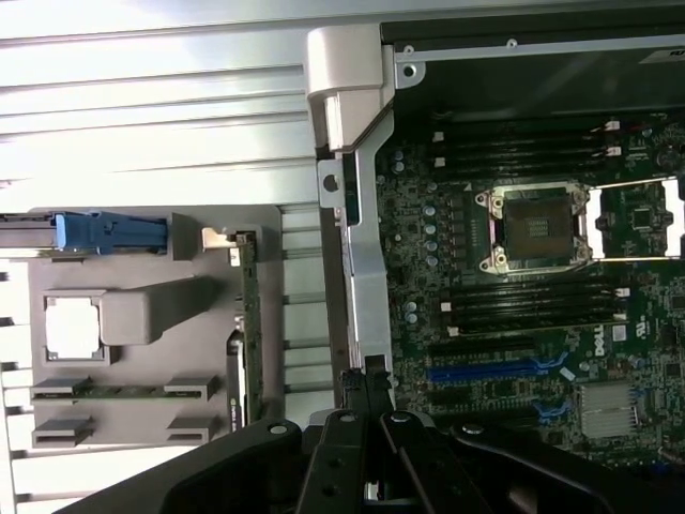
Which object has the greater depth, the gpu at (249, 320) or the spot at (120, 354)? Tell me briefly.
The spot at (120, 354) is the more distant one.
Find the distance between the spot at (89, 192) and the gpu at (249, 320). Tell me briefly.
roughly 198 mm
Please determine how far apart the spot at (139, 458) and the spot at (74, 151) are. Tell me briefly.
Straight line: 279 mm.
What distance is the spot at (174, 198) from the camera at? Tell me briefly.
Maybe 366 mm.
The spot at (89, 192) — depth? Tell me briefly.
The depth is 366 mm.
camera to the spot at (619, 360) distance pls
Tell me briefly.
359 mm or so.
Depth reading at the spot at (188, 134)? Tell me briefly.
I'd estimate 364 mm.
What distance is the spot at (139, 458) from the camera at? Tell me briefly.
Roughly 375 mm.
